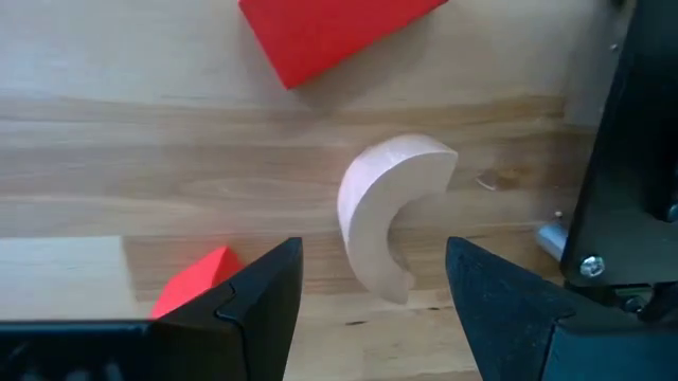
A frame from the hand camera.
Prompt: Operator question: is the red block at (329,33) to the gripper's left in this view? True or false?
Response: true

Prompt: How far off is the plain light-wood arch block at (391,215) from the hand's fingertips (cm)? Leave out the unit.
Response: 2.4

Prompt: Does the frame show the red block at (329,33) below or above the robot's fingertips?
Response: above

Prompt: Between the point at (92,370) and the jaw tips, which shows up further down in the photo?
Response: the point at (92,370)

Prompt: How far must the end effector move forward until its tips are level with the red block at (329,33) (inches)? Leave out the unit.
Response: 1.0

